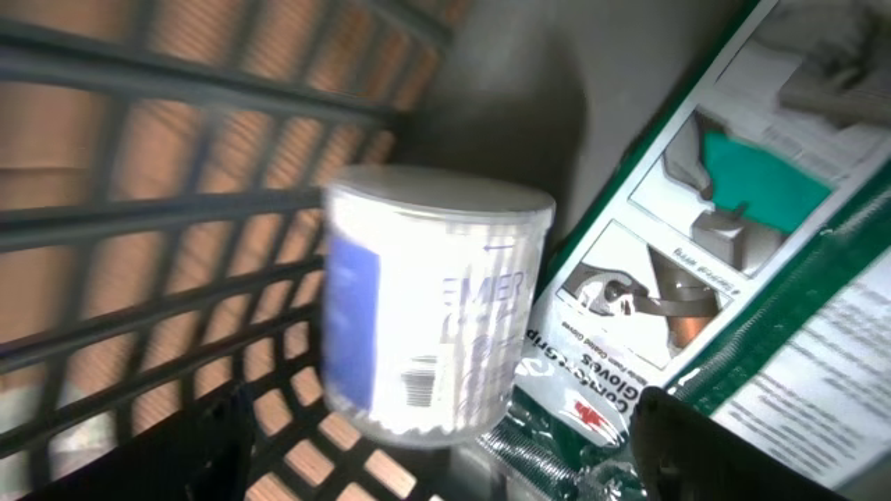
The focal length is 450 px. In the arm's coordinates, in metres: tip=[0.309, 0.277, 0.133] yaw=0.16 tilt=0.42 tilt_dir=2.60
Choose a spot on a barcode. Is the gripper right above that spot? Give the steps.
Barcode: at (419, 377)
Going straight down, the gripper lands at: (500, 325)
Offset right in the image ≈ -0.023 m
Offset up in the image ≈ -0.018 m
Image right, in the arm's axes = (cos(yaw), sin(yaw)) = (cos(0.16), sin(0.16)) = (0.987, 0.159)
Image up, in the arm's axes = (-sin(yaw), cos(yaw)) = (-0.159, 0.987)
Move = offset right × image right + offset up × image up = -0.023 × (0.987, 0.159) + (-0.018) × (-0.159, 0.987) = (-0.020, -0.021) m
Target = tip + move = (0.309, 0.277) + (-0.020, -0.021) = (0.289, 0.256) m
Distance to move = √((-0.020)² + (-0.021)²) = 0.029 m
Lined up (within 0.02 m)? 0.029 ≥ 0.02, so no
